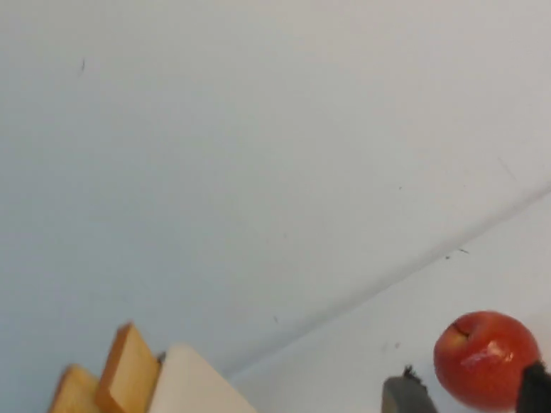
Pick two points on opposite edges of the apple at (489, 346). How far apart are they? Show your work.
Real size ≈ 7.6 cm
Endpoints: (461, 402), (506, 315)
Size in the image = sqrt((506 - 461)^2 + (402 - 315)^2) = 98 px
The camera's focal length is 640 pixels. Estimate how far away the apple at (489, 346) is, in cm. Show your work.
Depth = focal length * real size / size in the image = 640 * 7.6 / 98 = 49.6 cm
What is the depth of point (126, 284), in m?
0.786
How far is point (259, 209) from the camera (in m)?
0.724
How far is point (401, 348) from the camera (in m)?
0.665
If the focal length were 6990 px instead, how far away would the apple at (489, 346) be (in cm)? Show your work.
Depth = focal length * real size / size in the image = 6990 * 7.6 / 98 = 542.1 cm
